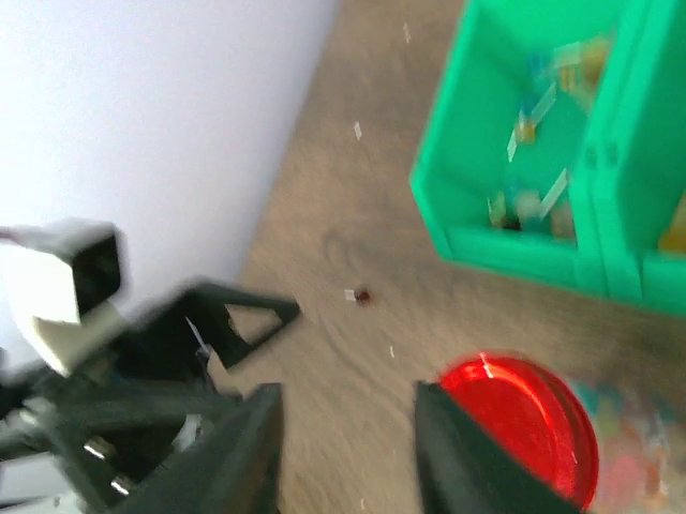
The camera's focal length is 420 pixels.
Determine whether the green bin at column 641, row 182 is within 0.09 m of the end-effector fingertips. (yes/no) No.
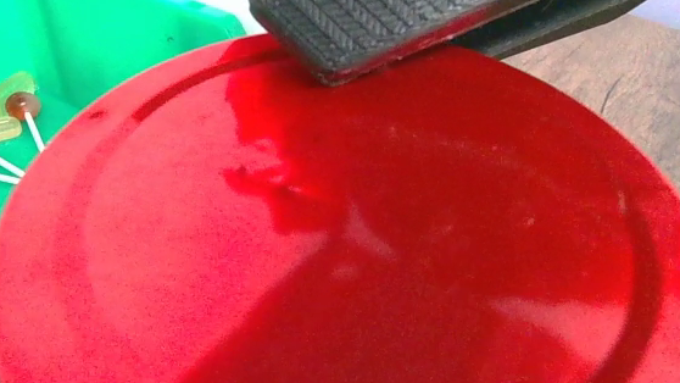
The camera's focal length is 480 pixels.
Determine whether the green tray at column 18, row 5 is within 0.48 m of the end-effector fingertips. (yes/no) Yes.
